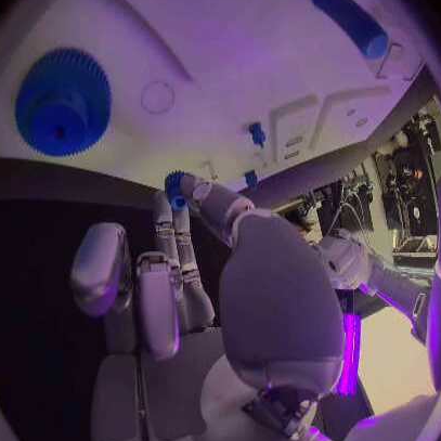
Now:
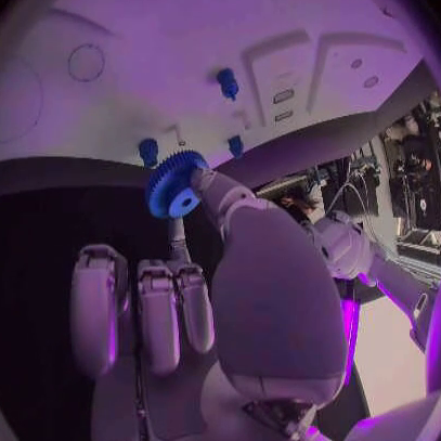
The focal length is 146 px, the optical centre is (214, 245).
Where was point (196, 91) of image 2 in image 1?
[232, 137]
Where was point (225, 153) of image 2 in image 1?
[241, 183]
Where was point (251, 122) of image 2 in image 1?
[267, 160]
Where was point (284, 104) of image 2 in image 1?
[293, 147]
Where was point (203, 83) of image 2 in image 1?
[238, 132]
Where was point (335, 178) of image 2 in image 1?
[330, 199]
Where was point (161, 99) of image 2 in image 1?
[206, 140]
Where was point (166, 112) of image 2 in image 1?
[206, 150]
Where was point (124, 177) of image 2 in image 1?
[151, 200]
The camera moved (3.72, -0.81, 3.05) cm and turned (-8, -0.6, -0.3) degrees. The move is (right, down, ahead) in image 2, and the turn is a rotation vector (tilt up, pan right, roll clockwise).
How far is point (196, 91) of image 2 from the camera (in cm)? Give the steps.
In image 1: (232, 137)
Lens distortion: too large to triangulate
Estimated depth: about 9.9 cm
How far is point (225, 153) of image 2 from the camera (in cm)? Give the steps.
In image 1: (241, 183)
Lens distortion: too large to triangulate
Estimated depth: about 23.2 cm
